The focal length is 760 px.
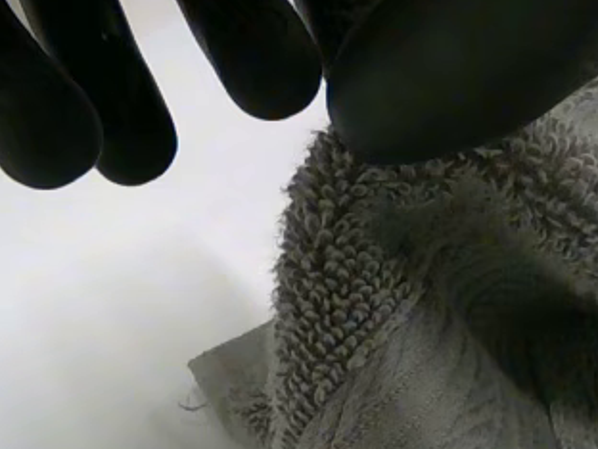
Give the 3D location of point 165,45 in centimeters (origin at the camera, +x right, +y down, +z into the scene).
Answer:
(-9.0, -12.1, 49.7)

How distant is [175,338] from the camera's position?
0.249m

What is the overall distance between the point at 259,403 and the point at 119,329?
0.078 m

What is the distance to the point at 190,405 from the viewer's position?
0.221 m

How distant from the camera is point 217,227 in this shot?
296 millimetres

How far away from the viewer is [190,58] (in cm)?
46.0

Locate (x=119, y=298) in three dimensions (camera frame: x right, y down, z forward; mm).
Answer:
(-66, 27, 277)

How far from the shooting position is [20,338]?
0.906 ft

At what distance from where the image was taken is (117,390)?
0.236 metres

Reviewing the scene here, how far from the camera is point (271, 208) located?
0.296 m

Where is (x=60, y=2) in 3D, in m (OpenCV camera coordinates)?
(-0.044, -0.040, 0.133)

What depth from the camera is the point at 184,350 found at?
24.3 centimetres

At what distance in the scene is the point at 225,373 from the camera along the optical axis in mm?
215
